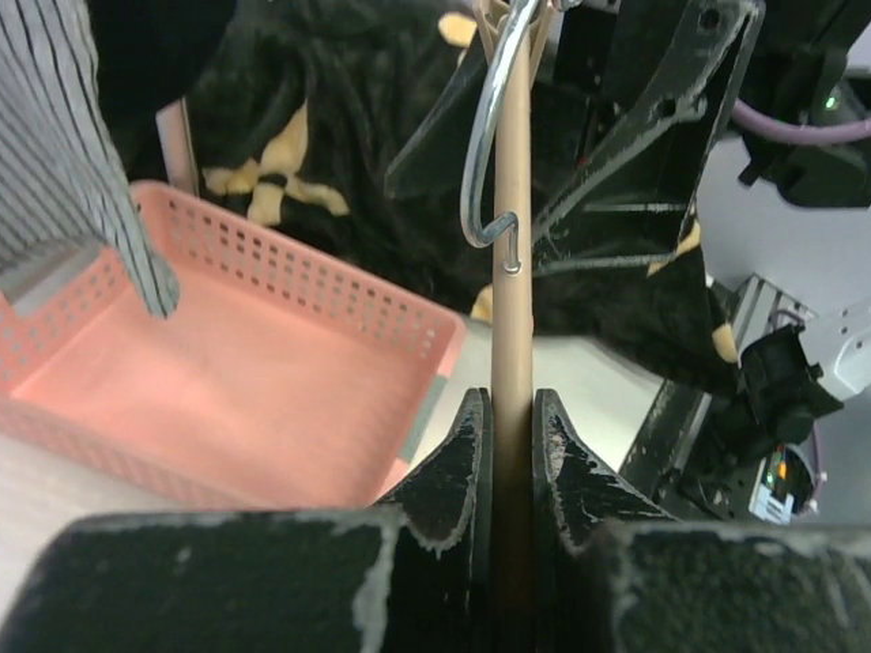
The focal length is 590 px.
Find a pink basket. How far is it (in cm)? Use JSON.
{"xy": [241, 404], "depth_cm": 47.1}
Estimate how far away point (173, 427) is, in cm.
44.2
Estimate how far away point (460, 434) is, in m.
0.109
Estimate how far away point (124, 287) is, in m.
0.493
